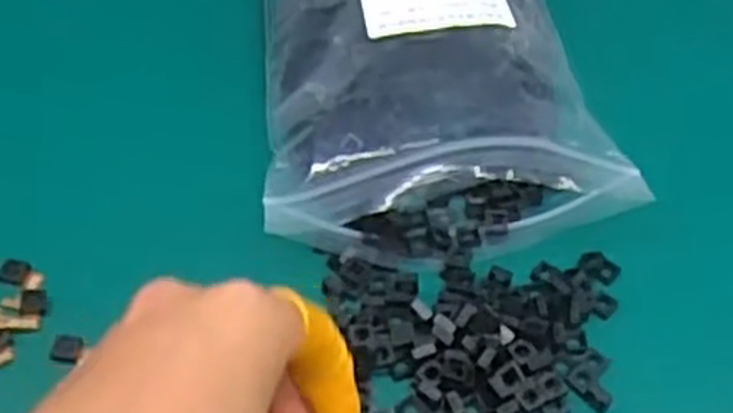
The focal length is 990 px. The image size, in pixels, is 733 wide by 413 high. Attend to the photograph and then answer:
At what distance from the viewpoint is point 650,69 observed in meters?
0.50

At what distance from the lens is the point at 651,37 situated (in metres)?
0.51

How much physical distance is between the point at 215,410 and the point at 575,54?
32.3 cm

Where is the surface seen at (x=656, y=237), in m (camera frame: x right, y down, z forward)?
(0.130, 0.014, 0.435)

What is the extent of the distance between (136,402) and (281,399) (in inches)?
3.23

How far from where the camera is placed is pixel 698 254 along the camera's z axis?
42.8cm

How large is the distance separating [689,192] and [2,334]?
0.971 ft

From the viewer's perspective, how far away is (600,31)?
20.10 inches

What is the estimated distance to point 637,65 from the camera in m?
0.50

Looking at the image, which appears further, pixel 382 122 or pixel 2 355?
pixel 382 122

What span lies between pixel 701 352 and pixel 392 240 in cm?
14.1

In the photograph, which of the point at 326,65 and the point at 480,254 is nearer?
the point at 480,254

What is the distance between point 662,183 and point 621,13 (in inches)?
4.40

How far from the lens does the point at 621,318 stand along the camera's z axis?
41.2 cm

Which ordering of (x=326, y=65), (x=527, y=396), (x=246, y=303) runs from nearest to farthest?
1. (x=246, y=303)
2. (x=527, y=396)
3. (x=326, y=65)

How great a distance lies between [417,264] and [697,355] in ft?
0.42

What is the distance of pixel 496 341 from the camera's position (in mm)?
340

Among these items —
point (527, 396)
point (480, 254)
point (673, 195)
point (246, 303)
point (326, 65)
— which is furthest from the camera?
point (673, 195)

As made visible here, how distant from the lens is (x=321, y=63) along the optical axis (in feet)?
1.33

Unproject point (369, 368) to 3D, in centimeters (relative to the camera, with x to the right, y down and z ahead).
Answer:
(0.1, 5.5, 34.0)

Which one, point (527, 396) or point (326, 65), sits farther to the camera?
point (326, 65)

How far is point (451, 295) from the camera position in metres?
0.36

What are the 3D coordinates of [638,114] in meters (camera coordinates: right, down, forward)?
(0.135, -0.045, 0.481)
